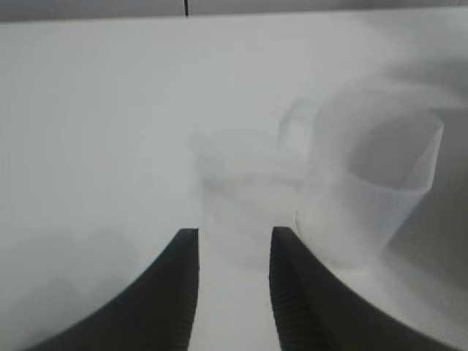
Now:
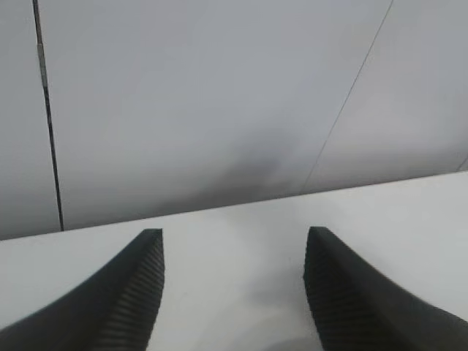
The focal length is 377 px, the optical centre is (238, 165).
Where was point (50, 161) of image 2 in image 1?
out of view
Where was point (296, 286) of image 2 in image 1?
[440, 82]
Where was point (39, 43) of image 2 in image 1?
out of view
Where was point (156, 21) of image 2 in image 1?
out of view
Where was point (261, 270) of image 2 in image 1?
[396, 69]
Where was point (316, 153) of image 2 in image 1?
out of view
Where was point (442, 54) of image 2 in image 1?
out of view
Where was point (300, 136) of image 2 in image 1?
out of view
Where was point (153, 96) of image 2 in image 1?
out of view
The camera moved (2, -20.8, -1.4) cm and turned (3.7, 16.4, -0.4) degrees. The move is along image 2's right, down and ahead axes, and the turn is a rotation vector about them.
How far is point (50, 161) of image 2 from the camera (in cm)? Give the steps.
In image 1: out of view, so can't triangulate
Estimated depth ~ 45.5 cm
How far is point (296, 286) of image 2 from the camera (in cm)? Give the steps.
In image 1: (440, 82)
Lens distortion: small
Corrected for the turn = (440, 82) rotated by (-3.7, -16.4, 0.4) degrees = (316, 115)
Parallax in y = 115 - 286 = -171 px
Pixels from centre = 115 - 165 = -50 px
Depth = (focal length * move down - pixels from centre * move ahead) / parallax = (377 * (-20.8) - (-50) * (-1.4)) / (-171) = (-7841.6 - 70) / (-171) = -7911.6 / (-171) = 46.3 cm
